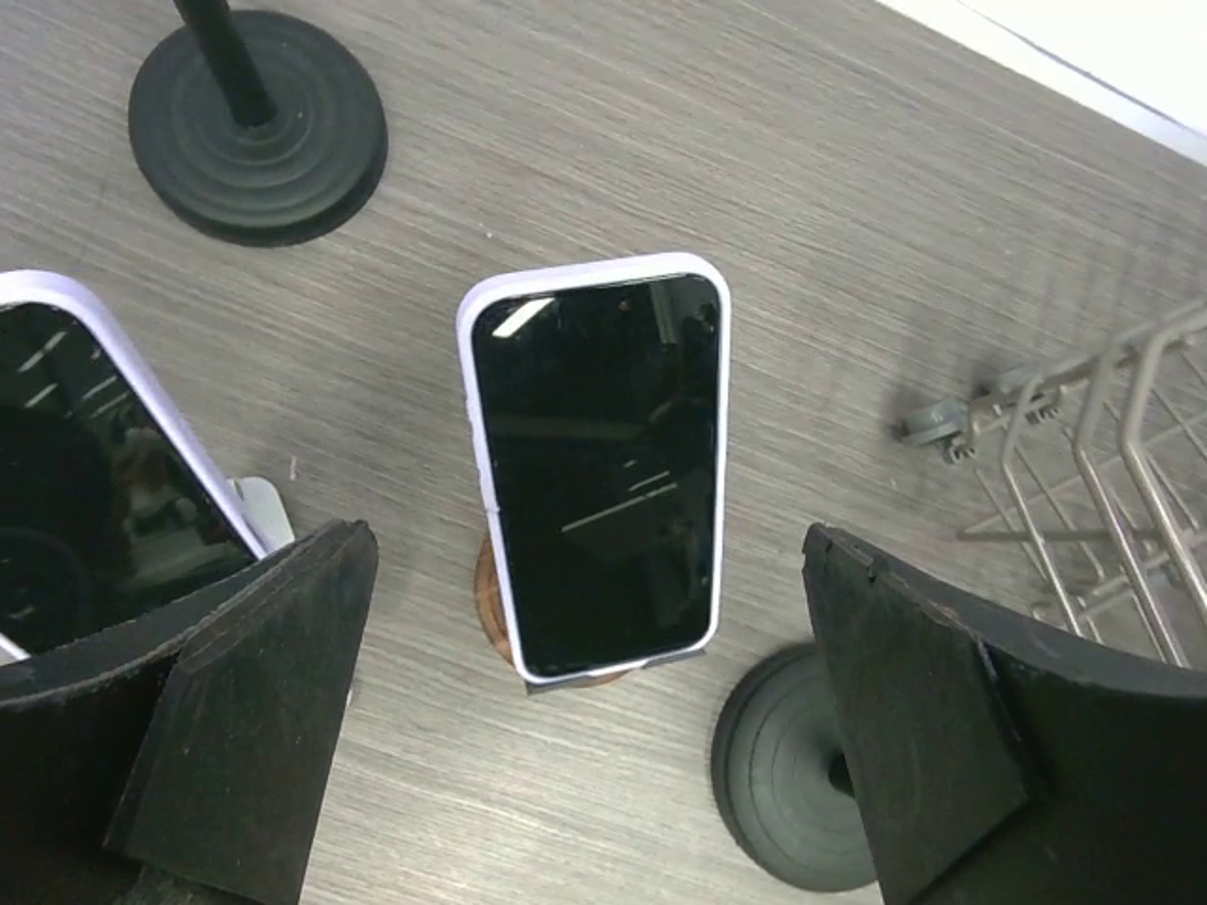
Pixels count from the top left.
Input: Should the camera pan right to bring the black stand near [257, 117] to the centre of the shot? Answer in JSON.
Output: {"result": "no"}
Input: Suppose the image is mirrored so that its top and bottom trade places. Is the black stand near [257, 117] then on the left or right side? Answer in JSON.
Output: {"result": "left"}
